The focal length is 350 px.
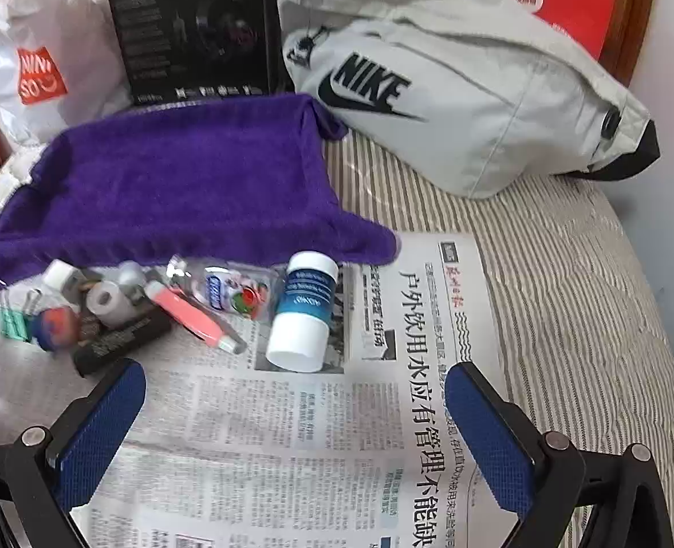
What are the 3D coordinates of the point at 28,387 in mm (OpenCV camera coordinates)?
(-235, 93, 184)

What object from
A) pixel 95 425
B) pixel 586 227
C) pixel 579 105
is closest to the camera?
pixel 95 425

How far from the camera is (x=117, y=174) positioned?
32.3cm

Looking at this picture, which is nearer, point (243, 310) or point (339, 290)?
point (243, 310)

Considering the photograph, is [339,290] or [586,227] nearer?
[339,290]

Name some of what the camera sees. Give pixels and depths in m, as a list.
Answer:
- grey Nike bag (448, 84): 0.265 m
- dark box (122, 337): 0.208 m
- towel (186, 180): 0.319 m
- tape roll (107, 300): 0.217 m
- pink tube (192, 316): 0.229 m
- striped bed (575, 274): 0.293 m

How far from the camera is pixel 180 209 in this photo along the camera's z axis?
0.296 meters

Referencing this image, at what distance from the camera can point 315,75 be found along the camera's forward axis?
361 millimetres

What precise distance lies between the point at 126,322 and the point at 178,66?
1.168 ft

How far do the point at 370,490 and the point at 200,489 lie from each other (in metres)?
0.098

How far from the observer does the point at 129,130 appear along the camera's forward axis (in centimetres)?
34.9

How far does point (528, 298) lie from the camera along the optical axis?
27.2cm

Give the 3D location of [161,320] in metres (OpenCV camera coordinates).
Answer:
(-0.123, 0.034, 0.225)

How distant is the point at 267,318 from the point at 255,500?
12.5cm

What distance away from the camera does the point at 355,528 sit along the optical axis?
0.165m

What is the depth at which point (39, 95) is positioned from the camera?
0.959 ft

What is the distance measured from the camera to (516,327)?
253mm

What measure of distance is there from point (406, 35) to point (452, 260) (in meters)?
0.221
